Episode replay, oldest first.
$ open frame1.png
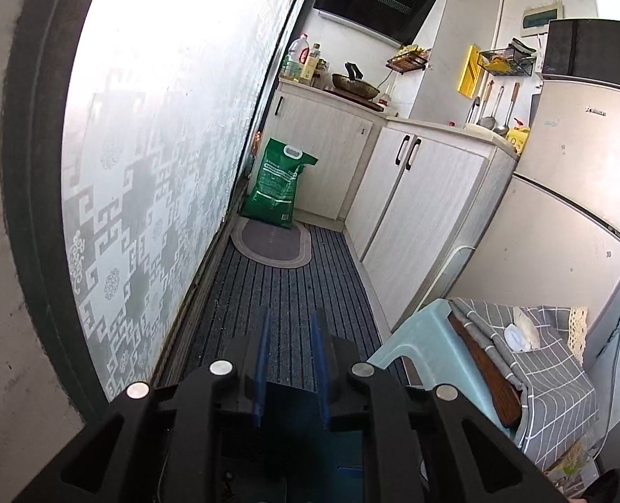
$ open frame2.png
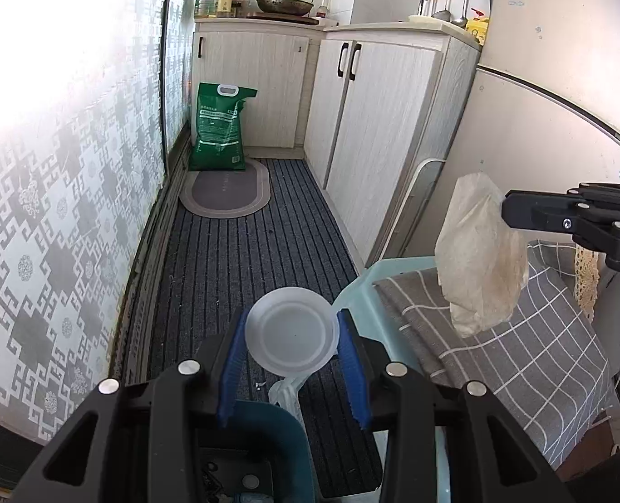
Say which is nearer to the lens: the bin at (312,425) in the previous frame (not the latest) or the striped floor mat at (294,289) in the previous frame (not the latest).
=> the bin
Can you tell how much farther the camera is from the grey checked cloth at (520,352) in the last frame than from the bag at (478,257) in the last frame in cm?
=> about 6.9 centimeters
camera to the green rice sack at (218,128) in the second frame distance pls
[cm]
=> about 110.3 centimeters
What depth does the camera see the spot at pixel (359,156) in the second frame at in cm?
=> about 78.8 centimeters
